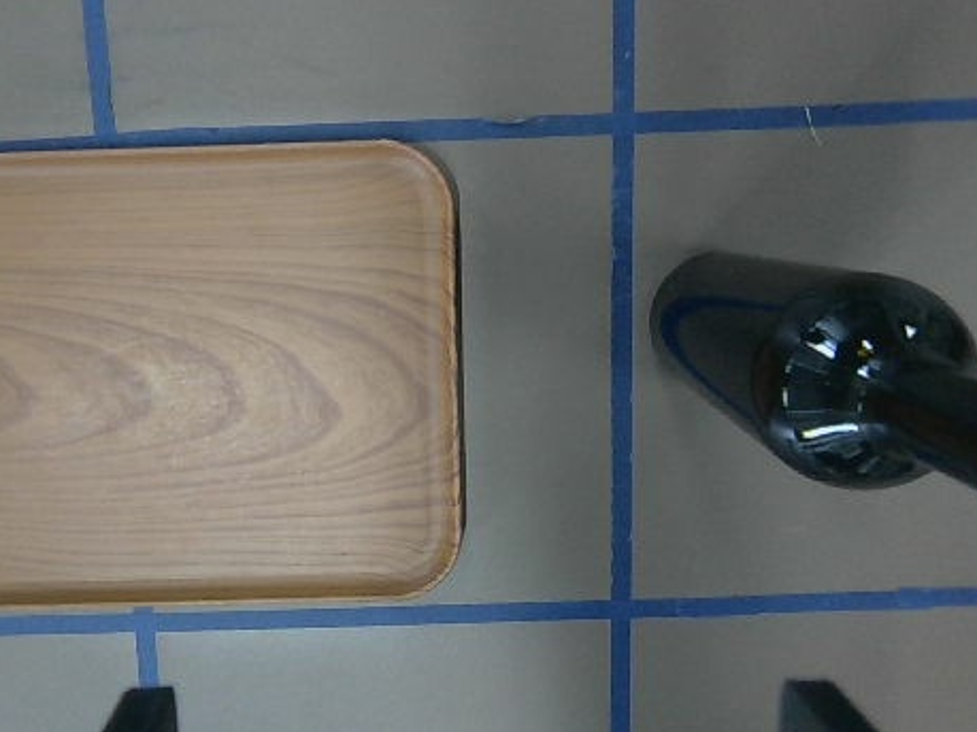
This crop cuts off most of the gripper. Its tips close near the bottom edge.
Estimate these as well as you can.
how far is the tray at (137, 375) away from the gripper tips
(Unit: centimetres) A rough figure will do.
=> 36
